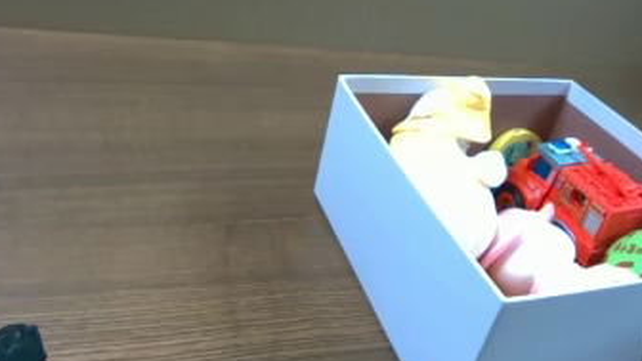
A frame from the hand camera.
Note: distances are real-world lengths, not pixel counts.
The distance from the spot at [153, 142] to the spot at [18, 73] is 14.4 centimeters.
The picture puts the spot at [153, 142] at a depth of 45.2 centimeters.
The distance from the spot at [20, 220] to the spot at [157, 14] is 29.1 centimeters.
Of the spot at [18, 73] and the spot at [272, 342], the one in front from the camera's view is the spot at [272, 342].
The spot at [127, 209] has a depth from the camera of 38.8 centimeters.
From the lens, the spot at [20, 220] is about 36.5 centimeters away.
